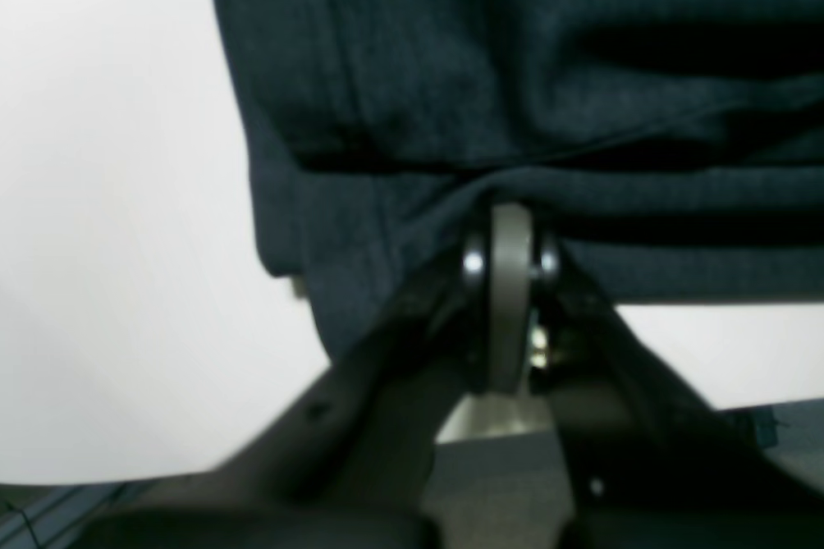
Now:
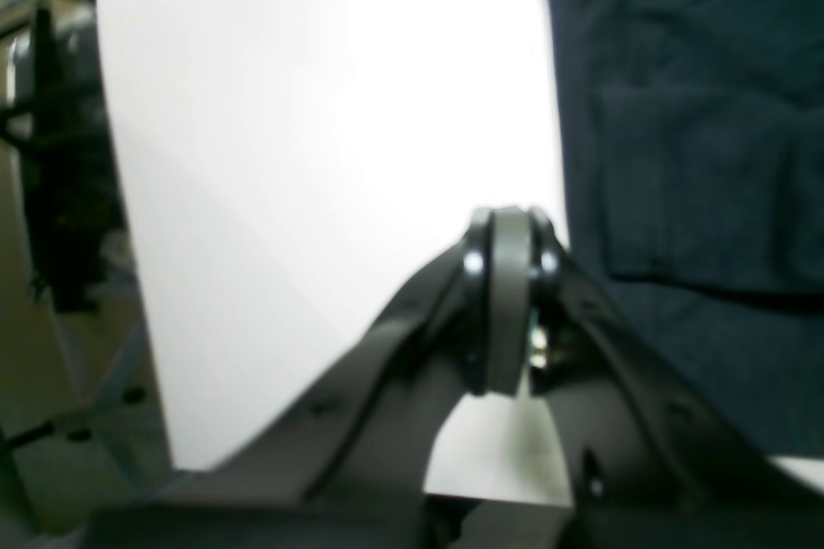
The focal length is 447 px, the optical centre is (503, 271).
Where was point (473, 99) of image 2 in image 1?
out of view
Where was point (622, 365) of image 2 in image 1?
on the gripper
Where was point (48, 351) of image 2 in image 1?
out of view
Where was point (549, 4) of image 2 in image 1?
out of view
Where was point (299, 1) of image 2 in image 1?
out of view
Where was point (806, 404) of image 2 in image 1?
[635, 202]
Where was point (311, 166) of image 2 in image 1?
out of view
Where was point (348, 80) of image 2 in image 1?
out of view
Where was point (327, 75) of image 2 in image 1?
out of view
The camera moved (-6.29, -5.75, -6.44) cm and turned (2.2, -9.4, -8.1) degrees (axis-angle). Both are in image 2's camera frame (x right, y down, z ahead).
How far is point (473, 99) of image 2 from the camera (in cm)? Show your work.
Match in image 1: out of view, so can't triangulate
Depth ~ 18.9 cm
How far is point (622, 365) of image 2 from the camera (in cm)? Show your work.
Match in image 1: it moves with the camera, so can't triangulate
Depth ~ 7.1 cm
